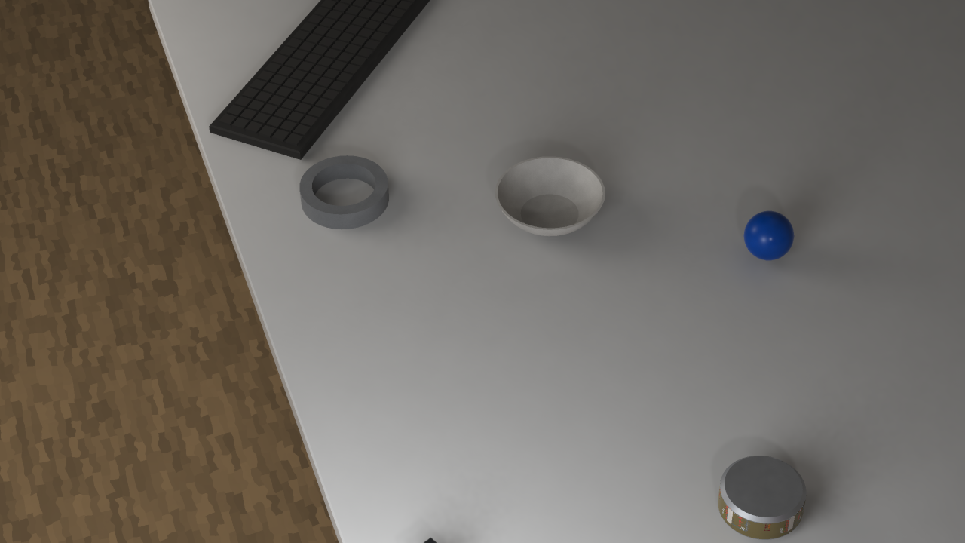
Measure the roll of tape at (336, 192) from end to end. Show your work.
True size ≈ 10.5 cm
Endpoints: (300, 192), (388, 192)
Apparent size = 388 - 300 = 88 px
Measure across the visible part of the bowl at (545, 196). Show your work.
True size ≈ 12.7 cm
Endpoints: (495, 196), (604, 196)
Apparent size = 604 - 495 = 109 px
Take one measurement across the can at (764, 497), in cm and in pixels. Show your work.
True size ≈ 8.3 cm
Endpoints: (719, 491), (804, 503)
Apparent size = sqrt((804 - 719)^2 + (503 - 491)^2) = 86 px
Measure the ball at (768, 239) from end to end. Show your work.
True size ≈ 5.5 cm
Endpoints: (768, 211), (768, 260)
Apparent size = 260 - 211 = 49 px
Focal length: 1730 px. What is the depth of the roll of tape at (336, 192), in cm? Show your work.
Distance = focal length * true size / apparent size = 1730 * 10.5 / 88 = 206.4 cm
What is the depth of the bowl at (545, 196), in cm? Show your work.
Distance = focal length * true size / apparent size = 1730 * 12.7 / 109 = 201.6 cm
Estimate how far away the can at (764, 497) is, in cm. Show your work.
Distance = focal length * true size / apparent size = 1730 * 8.3 / 86 = 167.0 cm
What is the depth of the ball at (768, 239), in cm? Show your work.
Distance = focal length * true size / apparent size = 1730 * 5.5 / 49 = 194.2 cm
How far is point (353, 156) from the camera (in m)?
2.099
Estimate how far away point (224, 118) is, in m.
2.166
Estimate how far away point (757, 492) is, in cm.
171.0
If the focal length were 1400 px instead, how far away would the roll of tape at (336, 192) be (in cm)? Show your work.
Distance = focal length * true size / apparent size = 1400 * 10.5 / 88 = 167.0 cm
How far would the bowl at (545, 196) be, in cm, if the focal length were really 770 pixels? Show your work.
Distance = focal length * true size / apparent size = 770 * 12.7 / 109 = 89.7 cm
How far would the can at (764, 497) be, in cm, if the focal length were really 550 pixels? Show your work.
Distance = focal length * true size / apparent size = 550 * 8.3 / 86 = 53.1 cm
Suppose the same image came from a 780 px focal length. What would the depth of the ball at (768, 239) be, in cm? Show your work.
Distance = focal length * true size / apparent size = 780 * 5.5 / 49 = 87.6 cm
